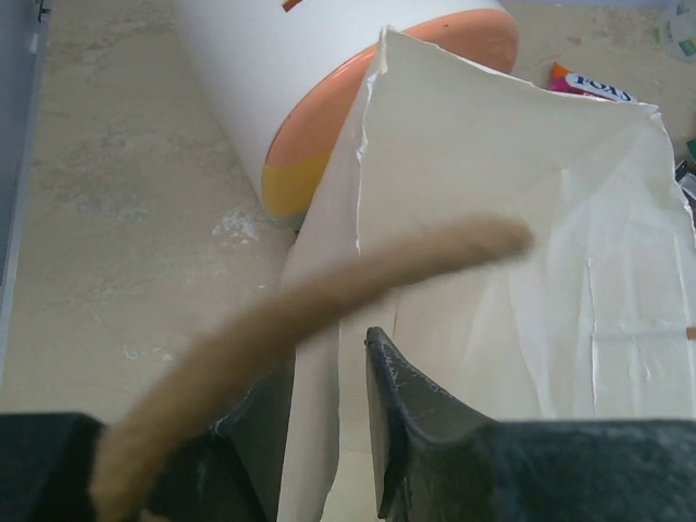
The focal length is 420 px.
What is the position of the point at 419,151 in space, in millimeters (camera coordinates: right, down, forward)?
(32, -55, 208)

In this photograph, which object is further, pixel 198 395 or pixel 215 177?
pixel 215 177

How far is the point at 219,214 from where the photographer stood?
45.5cm

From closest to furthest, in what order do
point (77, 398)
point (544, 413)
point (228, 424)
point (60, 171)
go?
point (228, 424) < point (544, 413) < point (77, 398) < point (60, 171)

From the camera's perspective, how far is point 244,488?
0.095 m

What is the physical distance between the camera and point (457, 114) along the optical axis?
0.197m

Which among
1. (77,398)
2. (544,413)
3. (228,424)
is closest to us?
(228,424)

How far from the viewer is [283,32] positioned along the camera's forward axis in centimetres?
25.2

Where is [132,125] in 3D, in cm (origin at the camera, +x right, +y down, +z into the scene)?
(-24.9, -15.6, 47.1)

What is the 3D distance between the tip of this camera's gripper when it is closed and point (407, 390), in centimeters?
5.8

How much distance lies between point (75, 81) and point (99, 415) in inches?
14.64

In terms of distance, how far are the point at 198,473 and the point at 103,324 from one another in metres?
0.399

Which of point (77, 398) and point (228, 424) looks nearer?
point (228, 424)

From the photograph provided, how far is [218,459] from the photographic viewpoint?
0.078 meters

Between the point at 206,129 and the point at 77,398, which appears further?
the point at 206,129

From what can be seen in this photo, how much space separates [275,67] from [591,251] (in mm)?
217

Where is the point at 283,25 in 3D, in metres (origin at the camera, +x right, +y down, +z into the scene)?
(-0.042, -0.144, 0.252)

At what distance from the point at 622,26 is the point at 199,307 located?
0.733 meters

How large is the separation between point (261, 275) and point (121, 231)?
15.2 centimetres

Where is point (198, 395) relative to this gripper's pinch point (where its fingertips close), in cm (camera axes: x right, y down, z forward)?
(-2.4, 0.2, -6.1)

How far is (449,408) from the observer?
3.13 inches

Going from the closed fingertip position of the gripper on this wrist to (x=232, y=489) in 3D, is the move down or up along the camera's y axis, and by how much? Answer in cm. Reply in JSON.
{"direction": "down", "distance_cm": 2.2}

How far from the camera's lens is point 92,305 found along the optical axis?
0.408m

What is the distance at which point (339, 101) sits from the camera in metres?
0.247

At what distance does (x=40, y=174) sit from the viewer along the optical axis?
1.444ft

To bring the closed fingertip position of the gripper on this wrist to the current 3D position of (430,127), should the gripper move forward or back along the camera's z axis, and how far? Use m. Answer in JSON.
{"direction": "forward", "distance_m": 0.051}

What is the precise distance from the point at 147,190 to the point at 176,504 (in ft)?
1.480
